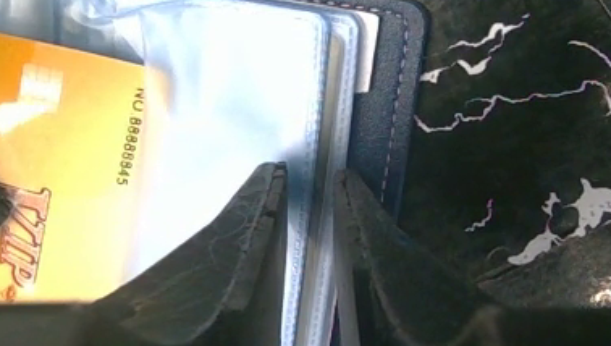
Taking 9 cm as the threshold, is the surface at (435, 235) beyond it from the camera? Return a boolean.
true

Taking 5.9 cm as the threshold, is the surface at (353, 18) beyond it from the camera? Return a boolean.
true

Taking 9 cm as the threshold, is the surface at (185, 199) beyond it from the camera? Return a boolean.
true

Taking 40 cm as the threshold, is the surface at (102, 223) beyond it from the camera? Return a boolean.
false

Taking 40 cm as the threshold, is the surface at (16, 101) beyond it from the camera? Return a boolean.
false

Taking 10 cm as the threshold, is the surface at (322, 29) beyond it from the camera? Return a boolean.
true

